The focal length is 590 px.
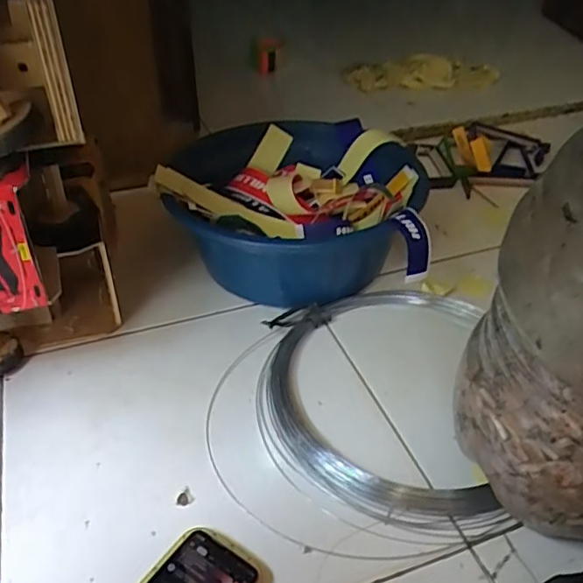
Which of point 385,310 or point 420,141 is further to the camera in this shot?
point 420,141

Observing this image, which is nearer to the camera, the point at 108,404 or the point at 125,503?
the point at 125,503

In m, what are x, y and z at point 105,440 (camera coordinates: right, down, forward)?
(-0.197, 0.158, 0.624)

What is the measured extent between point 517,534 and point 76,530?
408 millimetres

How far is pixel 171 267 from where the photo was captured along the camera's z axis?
33.51 inches

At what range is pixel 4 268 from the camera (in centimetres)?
54.5

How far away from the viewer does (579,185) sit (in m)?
0.396

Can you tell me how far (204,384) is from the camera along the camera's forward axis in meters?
0.687

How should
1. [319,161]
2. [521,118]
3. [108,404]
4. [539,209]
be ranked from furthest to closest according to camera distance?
[521,118] → [319,161] → [108,404] → [539,209]

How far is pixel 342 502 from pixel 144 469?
0.656ft

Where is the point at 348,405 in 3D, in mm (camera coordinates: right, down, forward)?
(65, 129, 665)

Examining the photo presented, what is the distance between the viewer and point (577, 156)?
1.344 feet

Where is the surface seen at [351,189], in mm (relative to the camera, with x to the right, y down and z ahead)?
(93, -158, 916)

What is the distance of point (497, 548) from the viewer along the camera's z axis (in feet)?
1.779

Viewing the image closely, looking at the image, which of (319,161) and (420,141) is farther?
(420,141)

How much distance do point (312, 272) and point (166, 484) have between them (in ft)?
1.000

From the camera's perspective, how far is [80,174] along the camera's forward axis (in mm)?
786

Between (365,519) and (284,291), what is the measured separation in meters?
0.310

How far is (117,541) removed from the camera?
0.535m

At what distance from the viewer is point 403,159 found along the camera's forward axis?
2.880 feet

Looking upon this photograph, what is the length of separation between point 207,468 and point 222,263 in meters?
0.259

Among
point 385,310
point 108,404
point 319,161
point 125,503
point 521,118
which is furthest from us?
point 521,118

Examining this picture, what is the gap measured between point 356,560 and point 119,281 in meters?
0.492
